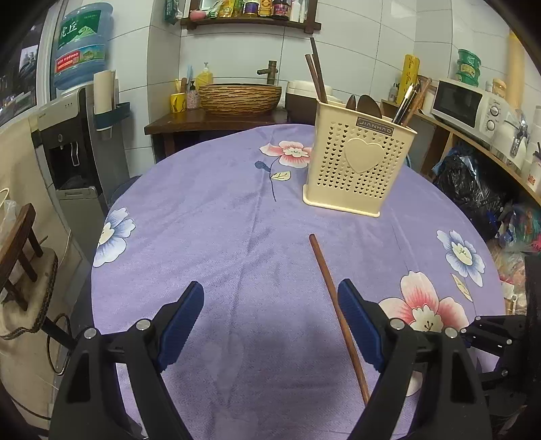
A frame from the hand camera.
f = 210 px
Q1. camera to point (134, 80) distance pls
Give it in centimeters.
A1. 56.8

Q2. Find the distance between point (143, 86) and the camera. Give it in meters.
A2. 0.597

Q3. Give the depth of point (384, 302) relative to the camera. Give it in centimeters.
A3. 19.3

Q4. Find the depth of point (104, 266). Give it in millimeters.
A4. 183

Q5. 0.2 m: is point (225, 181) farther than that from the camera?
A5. yes

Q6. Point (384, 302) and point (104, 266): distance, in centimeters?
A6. 32.3

